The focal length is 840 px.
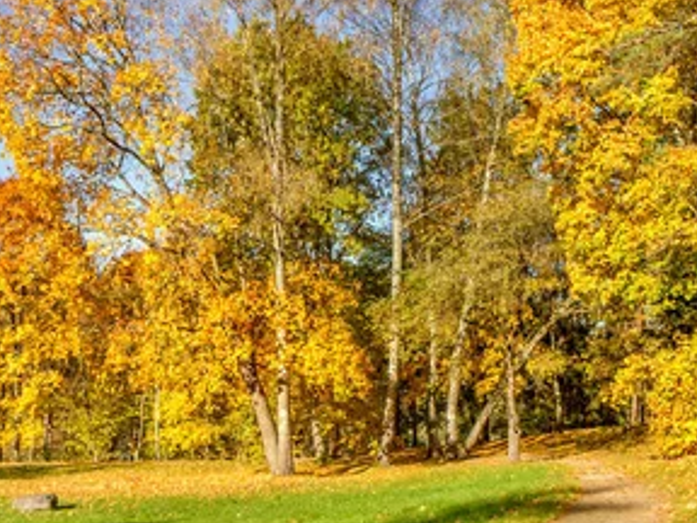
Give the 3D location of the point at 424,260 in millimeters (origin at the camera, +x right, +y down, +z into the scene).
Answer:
(2545, -73, 27852)

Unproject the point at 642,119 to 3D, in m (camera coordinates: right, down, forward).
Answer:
(6.93, -3.33, 19.23)

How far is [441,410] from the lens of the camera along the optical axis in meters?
38.4

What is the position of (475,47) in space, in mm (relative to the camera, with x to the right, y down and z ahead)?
(4206, -7090, 27121)

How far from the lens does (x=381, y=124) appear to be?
109 ft

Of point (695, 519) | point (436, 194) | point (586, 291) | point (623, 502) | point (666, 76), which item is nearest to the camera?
point (695, 519)

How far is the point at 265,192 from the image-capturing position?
2371 centimetres

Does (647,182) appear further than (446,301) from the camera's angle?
No

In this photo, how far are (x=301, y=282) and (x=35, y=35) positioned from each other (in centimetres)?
1003

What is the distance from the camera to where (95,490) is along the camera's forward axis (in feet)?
75.2

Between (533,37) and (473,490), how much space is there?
11.9 meters

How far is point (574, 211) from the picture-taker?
65.8ft

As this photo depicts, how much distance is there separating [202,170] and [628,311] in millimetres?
13261

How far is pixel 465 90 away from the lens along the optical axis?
1147 inches

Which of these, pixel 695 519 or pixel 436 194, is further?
pixel 436 194

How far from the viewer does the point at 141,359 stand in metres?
24.7

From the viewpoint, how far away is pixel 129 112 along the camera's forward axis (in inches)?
931

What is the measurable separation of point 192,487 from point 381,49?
13.9 metres

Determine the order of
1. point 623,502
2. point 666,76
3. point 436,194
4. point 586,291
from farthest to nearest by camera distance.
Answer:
point 436,194, point 586,291, point 666,76, point 623,502

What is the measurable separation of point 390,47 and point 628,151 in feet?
31.3

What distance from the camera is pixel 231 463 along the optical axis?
103 feet

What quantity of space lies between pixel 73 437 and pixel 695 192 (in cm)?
3459

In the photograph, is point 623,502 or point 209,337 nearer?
point 623,502
